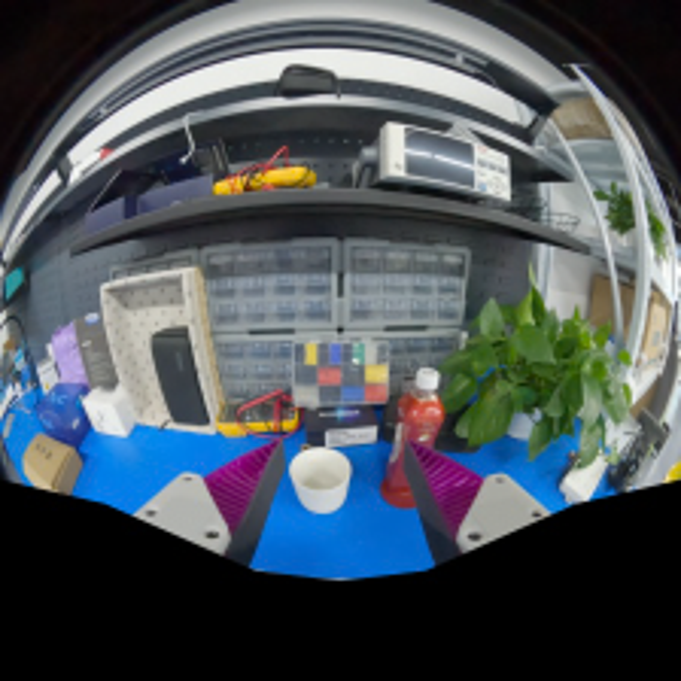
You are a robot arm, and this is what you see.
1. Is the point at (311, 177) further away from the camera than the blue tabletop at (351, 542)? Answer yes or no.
Yes
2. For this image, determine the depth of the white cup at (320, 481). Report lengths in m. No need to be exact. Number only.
0.40
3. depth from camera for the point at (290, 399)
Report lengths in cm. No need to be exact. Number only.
56
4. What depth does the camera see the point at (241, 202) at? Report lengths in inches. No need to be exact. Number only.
13
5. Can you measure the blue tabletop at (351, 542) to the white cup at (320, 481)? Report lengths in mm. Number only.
122
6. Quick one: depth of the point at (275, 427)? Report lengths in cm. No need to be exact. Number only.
51
